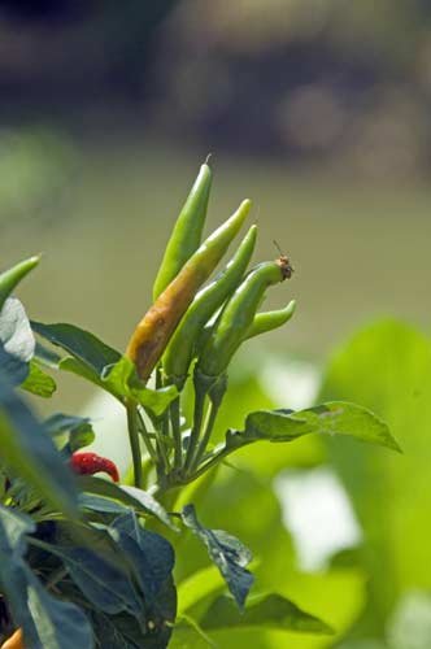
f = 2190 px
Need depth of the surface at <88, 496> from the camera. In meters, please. about 0.665 meters
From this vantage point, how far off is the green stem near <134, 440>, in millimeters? about 696 millimeters
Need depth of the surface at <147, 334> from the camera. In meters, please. about 0.692 meters
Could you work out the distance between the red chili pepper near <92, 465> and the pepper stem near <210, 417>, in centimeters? about 4.1 centimeters
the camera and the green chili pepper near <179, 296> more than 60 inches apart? no
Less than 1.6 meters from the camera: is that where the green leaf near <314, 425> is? yes
